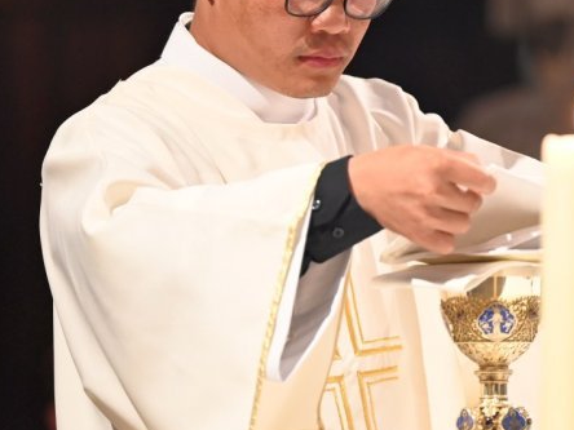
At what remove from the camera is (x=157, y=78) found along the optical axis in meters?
6.55

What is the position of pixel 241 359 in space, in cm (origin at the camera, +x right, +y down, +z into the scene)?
(-4, 14, 531)

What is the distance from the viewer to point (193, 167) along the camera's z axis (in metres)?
6.28

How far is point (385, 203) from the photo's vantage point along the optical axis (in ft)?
16.8

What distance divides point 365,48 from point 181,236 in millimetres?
12994

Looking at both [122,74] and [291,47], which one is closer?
[291,47]

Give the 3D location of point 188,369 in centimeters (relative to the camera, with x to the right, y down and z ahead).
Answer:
(-10, 15, 538)

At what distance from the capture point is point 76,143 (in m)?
5.90

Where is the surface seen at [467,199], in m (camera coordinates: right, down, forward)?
(0.17, -0.01, 5.03)

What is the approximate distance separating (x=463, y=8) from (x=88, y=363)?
13.0 m

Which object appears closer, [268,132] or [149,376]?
[149,376]

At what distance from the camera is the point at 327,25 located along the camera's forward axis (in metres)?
6.18

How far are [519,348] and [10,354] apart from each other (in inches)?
520

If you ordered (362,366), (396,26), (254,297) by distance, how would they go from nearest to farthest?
(254,297)
(362,366)
(396,26)

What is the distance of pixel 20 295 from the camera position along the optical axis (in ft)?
62.3

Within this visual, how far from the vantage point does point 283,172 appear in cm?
547

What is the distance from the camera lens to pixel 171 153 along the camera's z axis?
6211 mm

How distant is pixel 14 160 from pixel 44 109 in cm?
24

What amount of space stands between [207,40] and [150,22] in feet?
41.5

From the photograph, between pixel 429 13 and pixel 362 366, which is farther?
pixel 429 13

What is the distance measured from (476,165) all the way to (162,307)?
54 cm

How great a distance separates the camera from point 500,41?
1868 cm

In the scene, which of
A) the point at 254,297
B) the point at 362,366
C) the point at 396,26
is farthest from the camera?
the point at 396,26
